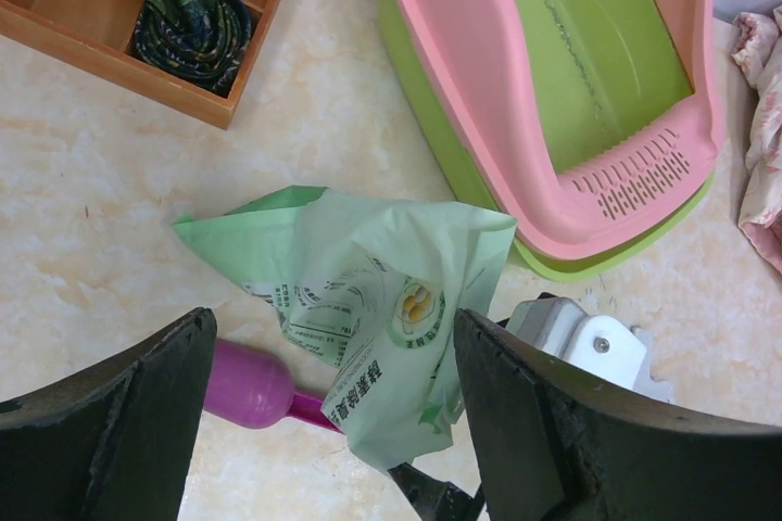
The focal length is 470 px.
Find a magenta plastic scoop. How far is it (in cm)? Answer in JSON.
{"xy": [253, 396], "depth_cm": 35.7}
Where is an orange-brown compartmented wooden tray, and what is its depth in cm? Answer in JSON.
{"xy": [46, 24], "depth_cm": 32.9}
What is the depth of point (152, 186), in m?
0.386
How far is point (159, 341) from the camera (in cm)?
11.2
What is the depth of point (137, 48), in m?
0.346
